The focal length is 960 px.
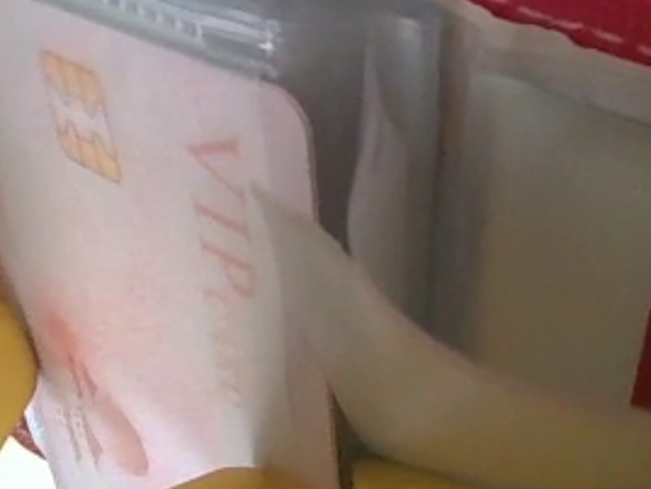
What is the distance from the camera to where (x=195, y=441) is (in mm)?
98

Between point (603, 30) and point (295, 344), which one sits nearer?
point (603, 30)

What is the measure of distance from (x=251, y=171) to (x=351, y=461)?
2.9cm

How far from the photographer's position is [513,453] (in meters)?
0.08

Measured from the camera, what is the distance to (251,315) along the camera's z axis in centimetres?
8.0

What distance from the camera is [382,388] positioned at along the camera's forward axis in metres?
0.08

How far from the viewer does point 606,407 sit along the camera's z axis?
0.239 ft

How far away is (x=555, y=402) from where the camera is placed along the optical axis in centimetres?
7.4

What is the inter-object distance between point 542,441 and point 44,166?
0.05m

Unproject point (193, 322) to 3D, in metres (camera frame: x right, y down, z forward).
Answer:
(-0.012, 0.007, 0.087)

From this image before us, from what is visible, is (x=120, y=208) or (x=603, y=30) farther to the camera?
(x=120, y=208)

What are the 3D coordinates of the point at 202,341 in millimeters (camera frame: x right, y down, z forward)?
(-11, 9, 87)

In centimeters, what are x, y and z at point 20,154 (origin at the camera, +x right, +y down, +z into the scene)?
(-3.1, -0.9, 9.4)

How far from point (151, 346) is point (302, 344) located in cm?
2.2

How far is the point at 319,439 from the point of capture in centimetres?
8.3

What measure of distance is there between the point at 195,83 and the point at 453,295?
2.7cm

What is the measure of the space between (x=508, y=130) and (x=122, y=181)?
0.114 ft

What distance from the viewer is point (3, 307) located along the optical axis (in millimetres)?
116

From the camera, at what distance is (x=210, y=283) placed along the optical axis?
0.268ft
